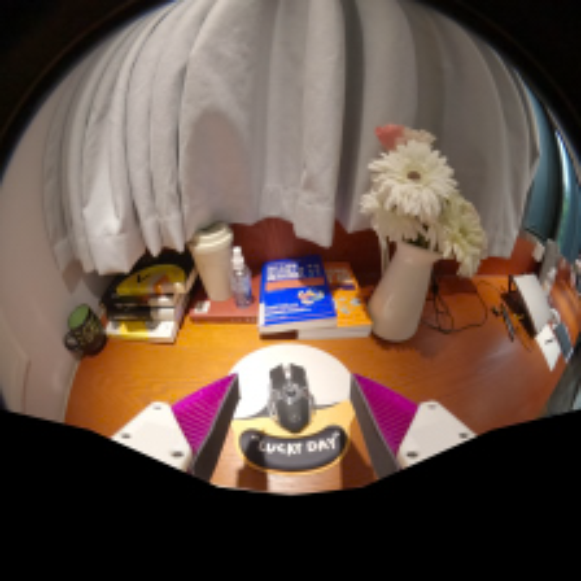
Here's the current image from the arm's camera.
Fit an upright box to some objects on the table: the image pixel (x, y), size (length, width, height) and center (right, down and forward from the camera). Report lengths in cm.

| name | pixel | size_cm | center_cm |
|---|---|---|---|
| mouse pad | [294, 413] | [23.6, 20.0, 4.4] | [0.4, 17.3, 32.7] |

